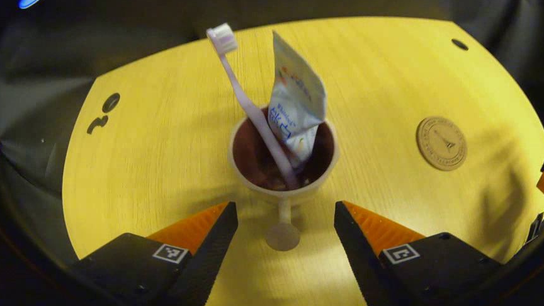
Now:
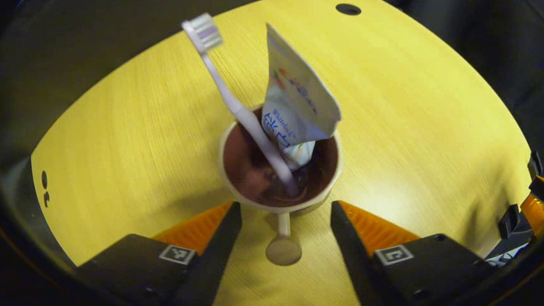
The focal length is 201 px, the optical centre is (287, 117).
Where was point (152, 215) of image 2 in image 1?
hidden
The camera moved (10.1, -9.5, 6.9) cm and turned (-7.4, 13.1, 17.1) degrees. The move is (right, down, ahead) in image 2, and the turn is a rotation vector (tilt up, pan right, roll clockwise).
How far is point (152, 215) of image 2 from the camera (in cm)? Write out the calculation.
Same point in image 1: hidden, so can't triangulate
Depth ≈ 16.2 cm
